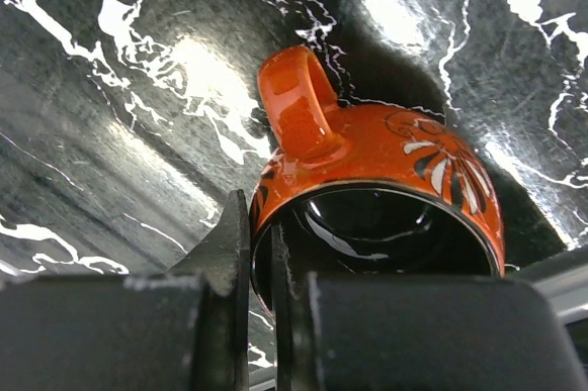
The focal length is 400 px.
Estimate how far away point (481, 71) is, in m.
0.14
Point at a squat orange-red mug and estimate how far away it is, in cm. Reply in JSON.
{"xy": [378, 181], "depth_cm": 10.3}
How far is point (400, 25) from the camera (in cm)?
13.3
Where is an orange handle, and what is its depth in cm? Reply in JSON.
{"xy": [297, 92], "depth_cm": 10.8}
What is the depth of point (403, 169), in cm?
10.7
